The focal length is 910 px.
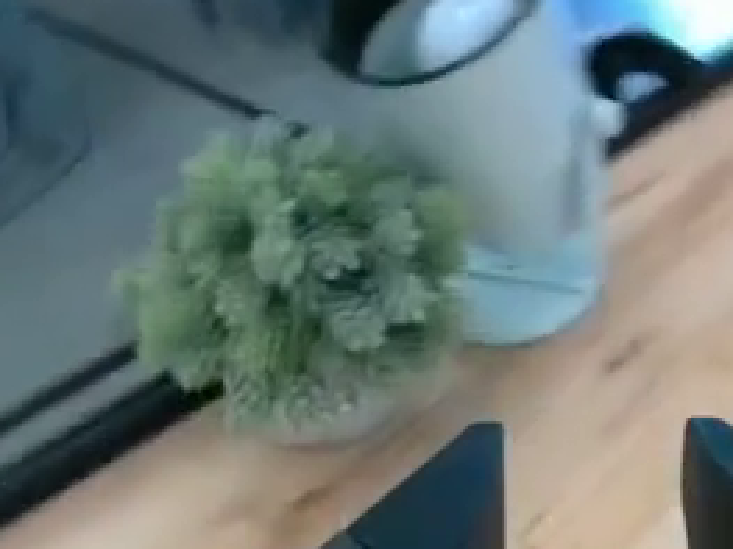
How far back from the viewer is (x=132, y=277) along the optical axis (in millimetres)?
400

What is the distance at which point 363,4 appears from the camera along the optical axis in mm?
425

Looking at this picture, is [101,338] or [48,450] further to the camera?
[101,338]

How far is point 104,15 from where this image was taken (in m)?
4.445

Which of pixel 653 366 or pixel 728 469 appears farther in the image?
pixel 653 366

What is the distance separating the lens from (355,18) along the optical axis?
0.420 m

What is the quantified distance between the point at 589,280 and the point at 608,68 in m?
0.257

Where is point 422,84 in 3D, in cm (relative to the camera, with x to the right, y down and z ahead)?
(2.3, -7.6, 36.6)

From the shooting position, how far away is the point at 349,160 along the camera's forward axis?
1.295 ft

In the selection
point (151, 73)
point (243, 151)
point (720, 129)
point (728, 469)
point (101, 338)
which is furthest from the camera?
point (151, 73)

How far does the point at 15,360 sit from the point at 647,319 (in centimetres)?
204.2

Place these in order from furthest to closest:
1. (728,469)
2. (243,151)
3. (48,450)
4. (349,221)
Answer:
1. (48,450)
2. (243,151)
3. (349,221)
4. (728,469)

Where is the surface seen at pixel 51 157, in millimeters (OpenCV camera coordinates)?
(-1028, -387, 3228)

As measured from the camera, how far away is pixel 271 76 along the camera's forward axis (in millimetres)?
3445

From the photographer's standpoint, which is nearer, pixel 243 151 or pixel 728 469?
pixel 728 469

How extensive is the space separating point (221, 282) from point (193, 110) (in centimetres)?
307.1

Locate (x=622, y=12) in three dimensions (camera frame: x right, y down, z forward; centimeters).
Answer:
(83.9, -86.0, 288.8)

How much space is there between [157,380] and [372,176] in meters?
0.180

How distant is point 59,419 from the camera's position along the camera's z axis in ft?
6.649

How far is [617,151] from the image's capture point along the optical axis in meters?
0.613

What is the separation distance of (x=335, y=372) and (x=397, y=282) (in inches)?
1.78

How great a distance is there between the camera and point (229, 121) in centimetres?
317.7

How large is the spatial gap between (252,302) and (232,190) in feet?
0.174
